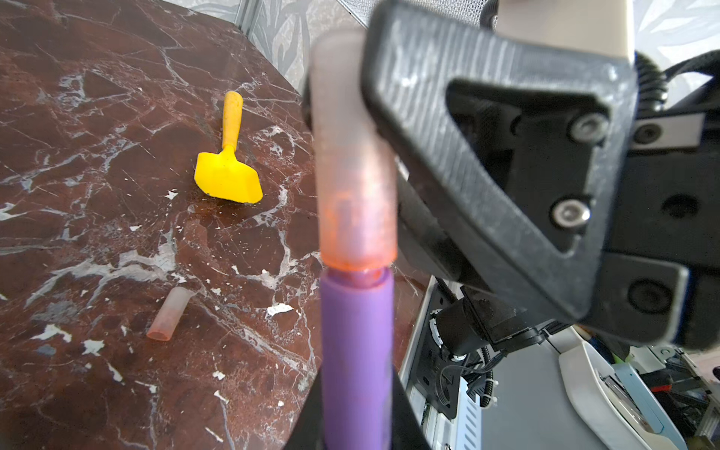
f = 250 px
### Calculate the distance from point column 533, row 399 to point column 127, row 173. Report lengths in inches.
roughly 25.4 in

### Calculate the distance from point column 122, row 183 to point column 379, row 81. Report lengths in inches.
roughly 12.0 in

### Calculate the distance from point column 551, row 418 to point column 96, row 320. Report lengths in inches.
roughly 24.5 in

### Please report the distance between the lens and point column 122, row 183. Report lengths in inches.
roughly 9.5 in

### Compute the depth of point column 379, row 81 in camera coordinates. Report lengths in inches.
roughly 1.5 in

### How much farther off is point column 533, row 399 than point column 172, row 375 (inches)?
roughly 9.7 in

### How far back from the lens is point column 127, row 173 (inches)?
roughly 9.8 in

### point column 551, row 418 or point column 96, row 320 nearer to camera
point column 96, row 320

